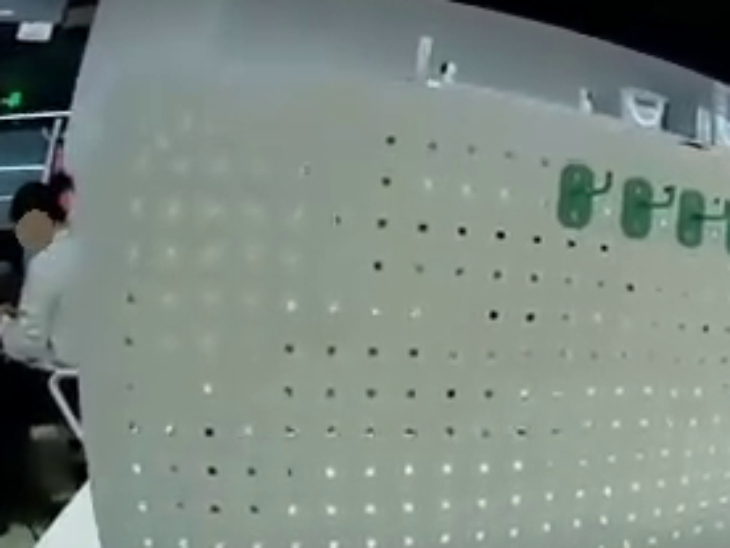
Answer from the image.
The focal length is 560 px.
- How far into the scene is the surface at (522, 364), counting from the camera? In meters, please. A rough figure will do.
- It's roughly 0.36 meters from the lens.
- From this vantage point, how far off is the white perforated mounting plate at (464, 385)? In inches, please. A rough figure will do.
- Roughly 14 inches.
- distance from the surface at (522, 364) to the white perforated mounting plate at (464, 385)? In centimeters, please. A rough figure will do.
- roughly 4 centimeters
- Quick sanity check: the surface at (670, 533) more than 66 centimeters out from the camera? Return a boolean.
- false
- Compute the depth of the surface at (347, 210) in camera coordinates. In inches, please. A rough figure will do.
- About 13 inches from the camera.
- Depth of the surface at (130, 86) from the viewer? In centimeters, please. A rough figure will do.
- It's about 32 centimeters away.
